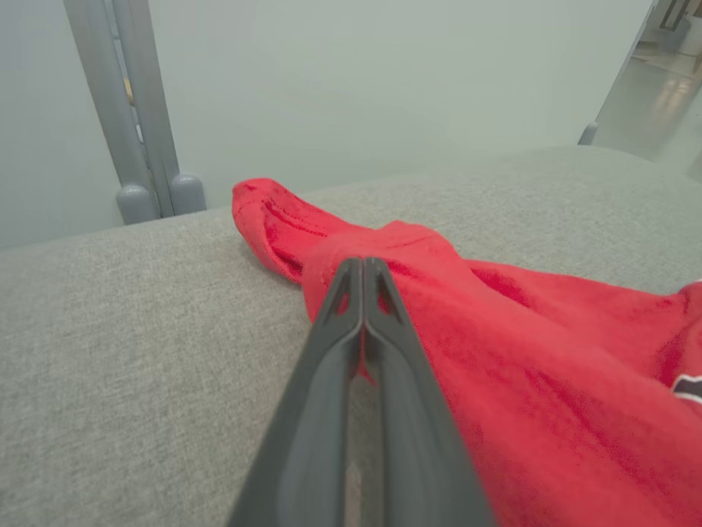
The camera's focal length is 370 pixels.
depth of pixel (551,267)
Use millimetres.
About 232 mm.
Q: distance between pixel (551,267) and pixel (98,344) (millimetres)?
About 248 mm.
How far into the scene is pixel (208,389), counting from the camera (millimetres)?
About 142 mm.
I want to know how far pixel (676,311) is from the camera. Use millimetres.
About 191 mm.
